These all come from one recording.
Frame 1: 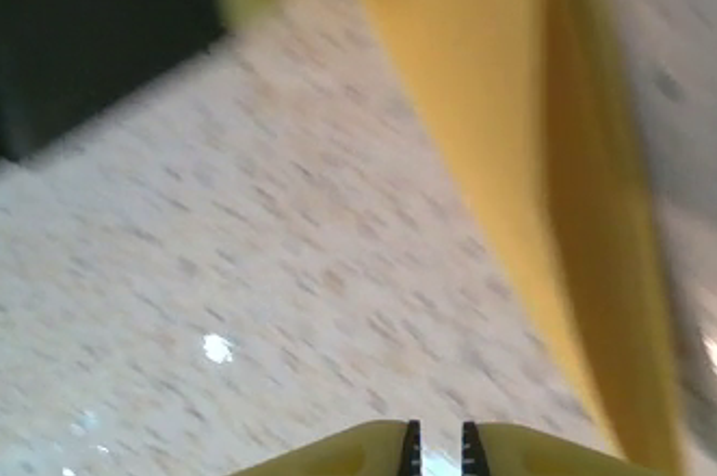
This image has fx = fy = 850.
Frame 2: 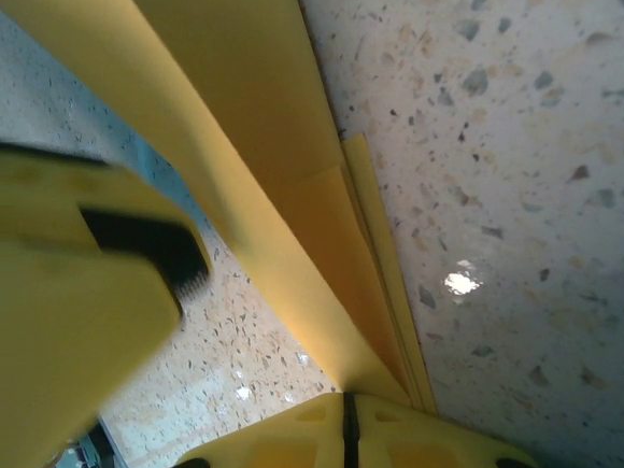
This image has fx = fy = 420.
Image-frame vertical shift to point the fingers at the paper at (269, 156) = up
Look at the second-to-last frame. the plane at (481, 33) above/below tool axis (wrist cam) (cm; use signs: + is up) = +3
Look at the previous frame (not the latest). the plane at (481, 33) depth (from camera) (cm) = 13
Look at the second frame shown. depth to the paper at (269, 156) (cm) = 7
